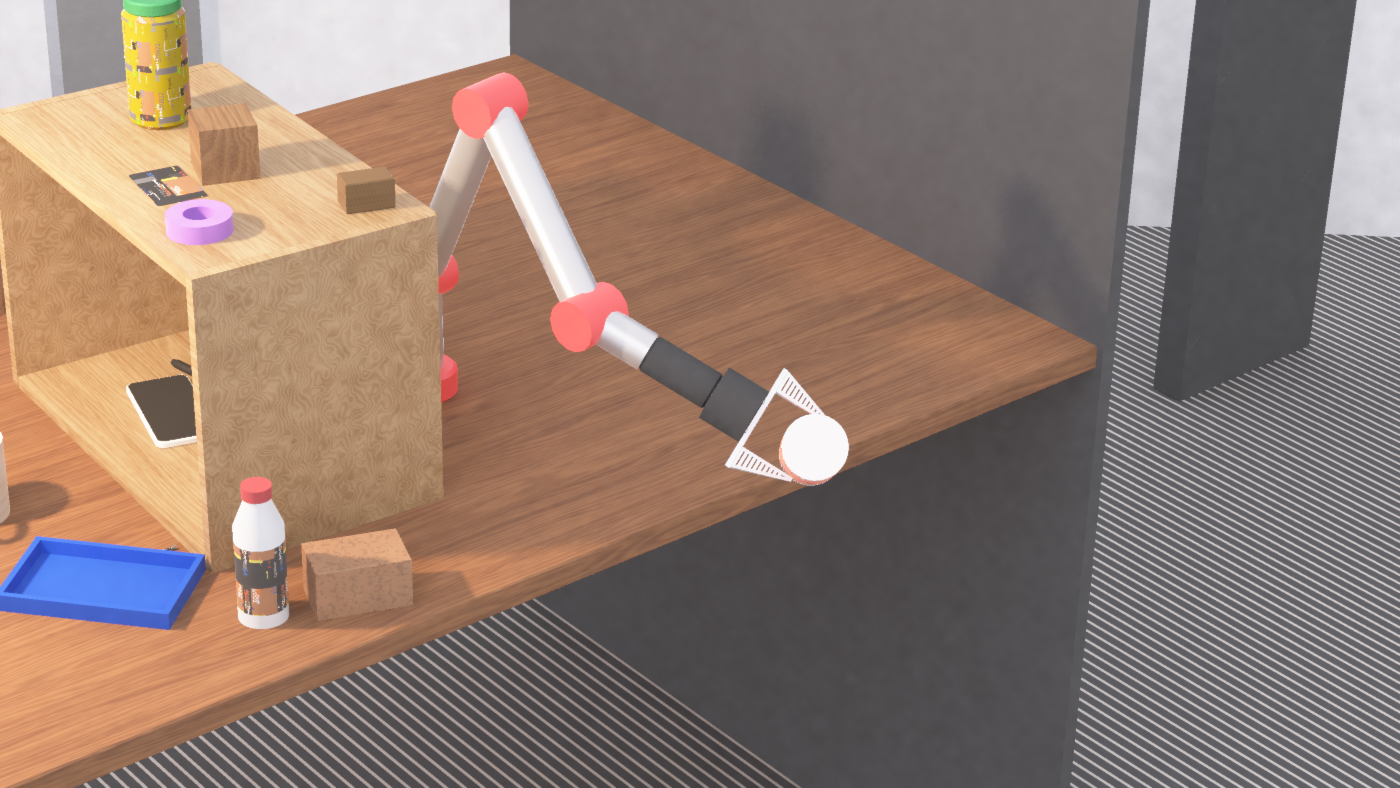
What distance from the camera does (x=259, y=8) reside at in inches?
226.14

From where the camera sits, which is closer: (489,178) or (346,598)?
(346,598)

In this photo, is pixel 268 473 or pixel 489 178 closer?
pixel 268 473

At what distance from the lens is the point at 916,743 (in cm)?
389.9

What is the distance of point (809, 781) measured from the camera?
13.532ft

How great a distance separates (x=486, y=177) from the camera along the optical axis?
12.407 feet

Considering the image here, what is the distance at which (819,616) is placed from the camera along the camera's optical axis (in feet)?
13.083

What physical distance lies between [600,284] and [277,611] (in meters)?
0.465

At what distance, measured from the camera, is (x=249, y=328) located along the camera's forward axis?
281.5 centimetres

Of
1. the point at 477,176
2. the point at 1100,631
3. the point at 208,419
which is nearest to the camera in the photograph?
the point at 208,419

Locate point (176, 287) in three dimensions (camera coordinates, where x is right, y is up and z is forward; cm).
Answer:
(-60.3, 12.3, 331.6)

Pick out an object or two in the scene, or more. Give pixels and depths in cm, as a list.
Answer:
- phone (166, 409): 316.4 cm
- box (357, 574): 282.6 cm

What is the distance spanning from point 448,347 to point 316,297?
51.7cm

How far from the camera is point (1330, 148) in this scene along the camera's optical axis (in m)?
5.196

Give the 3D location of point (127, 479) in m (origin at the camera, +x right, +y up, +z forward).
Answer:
(-0.606, -0.090, 3.045)

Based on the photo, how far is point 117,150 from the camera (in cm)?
301.8

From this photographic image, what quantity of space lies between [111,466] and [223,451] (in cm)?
26.3

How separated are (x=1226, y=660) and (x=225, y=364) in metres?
2.131
